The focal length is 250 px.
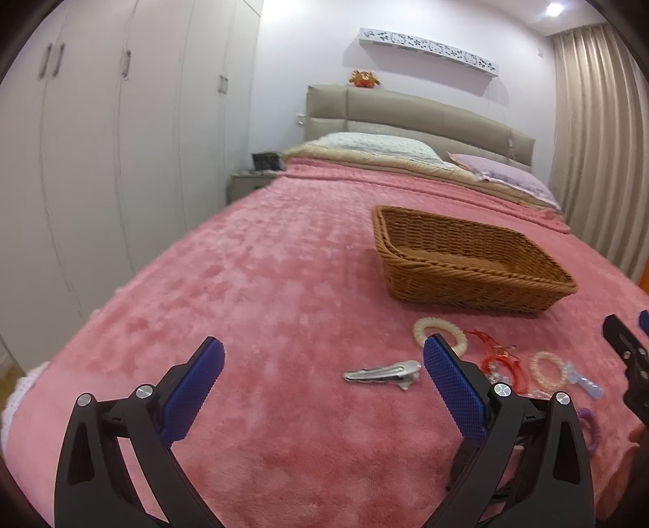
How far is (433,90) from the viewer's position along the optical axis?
57.36 inches

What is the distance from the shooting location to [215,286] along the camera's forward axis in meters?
0.252

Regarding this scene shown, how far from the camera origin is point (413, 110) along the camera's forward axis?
1416mm

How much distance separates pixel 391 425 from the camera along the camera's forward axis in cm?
13.3

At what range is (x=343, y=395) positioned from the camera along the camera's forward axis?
153 mm

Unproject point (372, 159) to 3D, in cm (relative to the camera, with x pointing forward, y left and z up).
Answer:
(110.3, -22.7, 52.1)

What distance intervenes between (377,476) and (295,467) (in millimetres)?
46

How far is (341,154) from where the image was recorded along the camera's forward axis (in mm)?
1104

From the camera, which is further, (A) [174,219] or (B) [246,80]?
(B) [246,80]

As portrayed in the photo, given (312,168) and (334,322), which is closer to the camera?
(334,322)

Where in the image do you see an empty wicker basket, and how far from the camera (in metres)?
(467, 268), 0.207 metres

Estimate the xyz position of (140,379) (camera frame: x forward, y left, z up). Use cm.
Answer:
(13.4, 13.7, -8.3)

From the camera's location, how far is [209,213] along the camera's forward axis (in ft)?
4.852

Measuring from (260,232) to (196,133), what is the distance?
3.945 ft

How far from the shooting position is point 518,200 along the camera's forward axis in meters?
1.067

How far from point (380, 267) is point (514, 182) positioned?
134.9cm

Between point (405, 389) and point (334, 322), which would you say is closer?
point (405, 389)

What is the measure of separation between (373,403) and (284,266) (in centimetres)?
19.8

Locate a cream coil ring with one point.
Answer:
(440, 331)

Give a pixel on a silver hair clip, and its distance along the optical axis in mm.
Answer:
[383, 372], 167 mm
